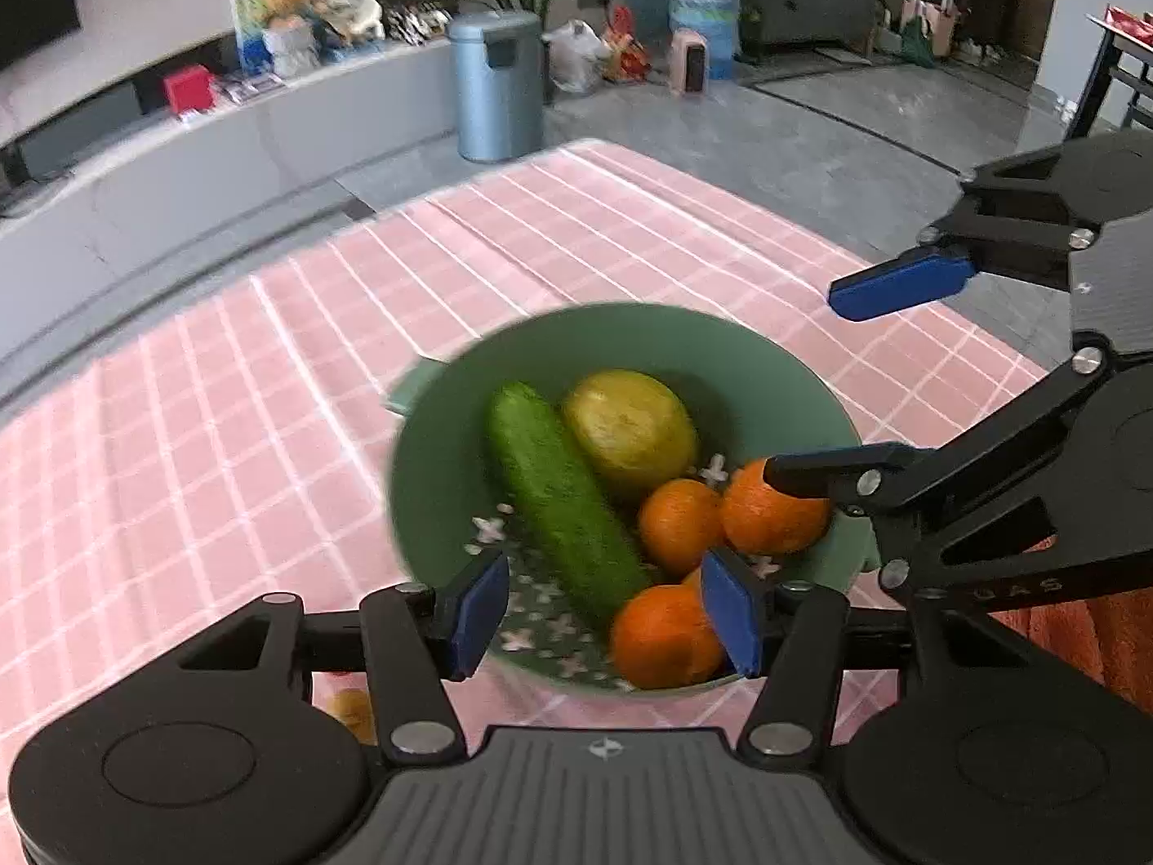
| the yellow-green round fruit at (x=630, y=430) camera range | 0.28 m. |
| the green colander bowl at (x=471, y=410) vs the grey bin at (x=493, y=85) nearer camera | The green colander bowl. |
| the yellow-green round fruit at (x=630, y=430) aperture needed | 0.05 m. |
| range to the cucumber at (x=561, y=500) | 0.26 m. |
